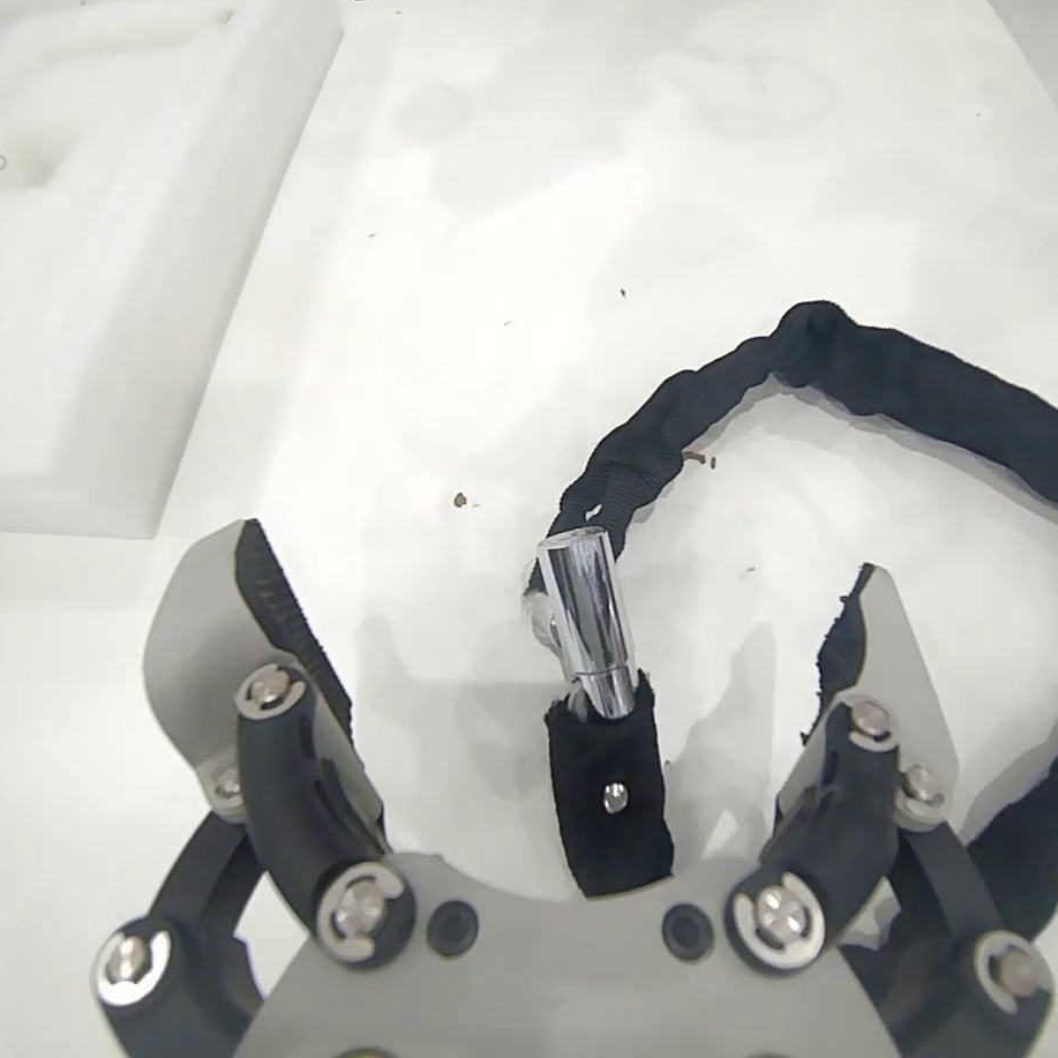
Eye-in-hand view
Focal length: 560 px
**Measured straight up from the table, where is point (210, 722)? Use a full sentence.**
Relative to the table, the height of point (210, 722) is 0.087 metres.

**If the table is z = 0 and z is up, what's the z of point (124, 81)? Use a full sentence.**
Relative to the table, the height of point (124, 81) is 0.032 metres.

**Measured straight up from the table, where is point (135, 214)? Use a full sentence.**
Measured up from the table, point (135, 214) is at 0.040 metres.

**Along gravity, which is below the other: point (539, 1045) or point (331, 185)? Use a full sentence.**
Of point (539, 1045) and point (331, 185), point (331, 185) is lower.

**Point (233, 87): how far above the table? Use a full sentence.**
Point (233, 87) is 0.035 metres above the table.

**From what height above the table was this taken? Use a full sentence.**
The lens's height over the table is 0.170 metres.

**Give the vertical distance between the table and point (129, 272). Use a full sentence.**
Point (129, 272) is 0.039 metres above the table.

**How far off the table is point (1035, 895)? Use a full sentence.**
Measured up from the table, point (1035, 895) is at 0.018 metres.

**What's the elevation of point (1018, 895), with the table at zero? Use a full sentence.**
Point (1018, 895) is 0.017 metres above the table.

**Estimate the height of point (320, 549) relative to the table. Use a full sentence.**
Point (320, 549) is 0.000 metres above the table.

